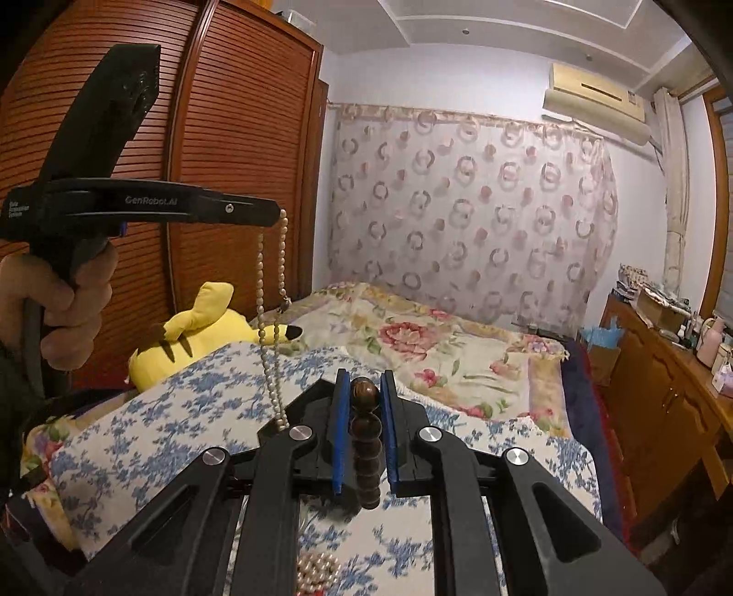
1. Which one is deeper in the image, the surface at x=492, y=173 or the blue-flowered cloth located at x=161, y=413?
the surface at x=492, y=173
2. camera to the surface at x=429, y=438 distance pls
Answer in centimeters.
~7.6 centimeters
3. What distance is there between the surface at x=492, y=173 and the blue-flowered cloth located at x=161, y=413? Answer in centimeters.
~215.5 centimeters
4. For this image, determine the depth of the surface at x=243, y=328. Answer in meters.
~0.775 meters
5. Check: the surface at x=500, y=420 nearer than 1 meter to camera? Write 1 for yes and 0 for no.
1
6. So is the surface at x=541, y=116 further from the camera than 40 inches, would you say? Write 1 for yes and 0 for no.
1
